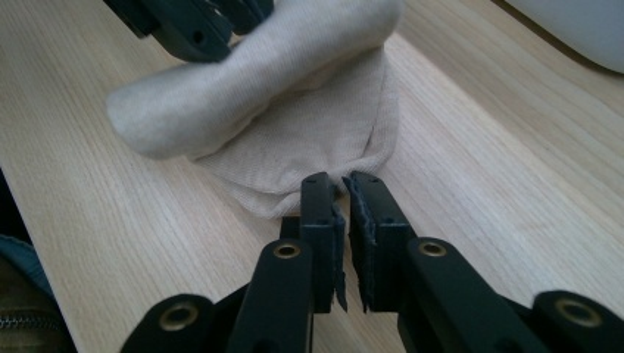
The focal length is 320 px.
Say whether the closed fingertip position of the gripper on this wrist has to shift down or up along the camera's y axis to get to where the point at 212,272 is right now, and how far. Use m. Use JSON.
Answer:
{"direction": "down", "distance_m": 0.029}

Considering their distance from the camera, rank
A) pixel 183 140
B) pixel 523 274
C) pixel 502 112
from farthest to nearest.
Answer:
1. pixel 502 112
2. pixel 523 274
3. pixel 183 140

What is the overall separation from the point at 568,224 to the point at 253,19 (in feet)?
0.416

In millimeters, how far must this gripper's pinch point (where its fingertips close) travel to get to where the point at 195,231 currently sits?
56

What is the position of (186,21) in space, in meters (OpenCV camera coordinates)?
(-0.031, -0.038, 0.078)

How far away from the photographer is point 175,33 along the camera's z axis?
7.9 centimetres

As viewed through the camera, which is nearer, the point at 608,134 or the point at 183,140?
the point at 183,140

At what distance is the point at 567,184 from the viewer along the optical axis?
0.387ft

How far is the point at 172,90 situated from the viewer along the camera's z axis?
0.083m

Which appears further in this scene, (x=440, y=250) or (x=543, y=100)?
(x=543, y=100)

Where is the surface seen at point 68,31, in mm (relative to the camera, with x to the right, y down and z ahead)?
(-122, -73, 160)

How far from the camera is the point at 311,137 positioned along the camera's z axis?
99mm

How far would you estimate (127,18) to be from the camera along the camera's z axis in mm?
79

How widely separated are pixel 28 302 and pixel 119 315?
0.099 m

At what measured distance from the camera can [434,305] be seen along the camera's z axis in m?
0.050

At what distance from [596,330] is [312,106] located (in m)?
0.081

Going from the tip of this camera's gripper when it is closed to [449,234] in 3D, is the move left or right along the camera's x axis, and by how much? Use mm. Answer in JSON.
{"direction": "right", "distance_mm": 41}

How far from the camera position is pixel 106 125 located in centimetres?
14.0

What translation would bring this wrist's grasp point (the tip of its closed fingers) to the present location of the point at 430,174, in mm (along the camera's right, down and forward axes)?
(37, -7, 10)

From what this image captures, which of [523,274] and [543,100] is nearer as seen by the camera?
[523,274]

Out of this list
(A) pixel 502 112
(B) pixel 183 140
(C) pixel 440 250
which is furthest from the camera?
(A) pixel 502 112

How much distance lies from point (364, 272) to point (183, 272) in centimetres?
7.7

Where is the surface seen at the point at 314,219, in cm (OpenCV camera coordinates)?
(0.1, 0.9, 6.7)

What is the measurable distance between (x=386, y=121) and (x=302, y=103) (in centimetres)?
2.7

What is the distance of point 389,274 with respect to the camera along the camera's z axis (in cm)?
6.6

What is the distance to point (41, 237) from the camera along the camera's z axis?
0.125m

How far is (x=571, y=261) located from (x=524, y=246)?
1.5cm
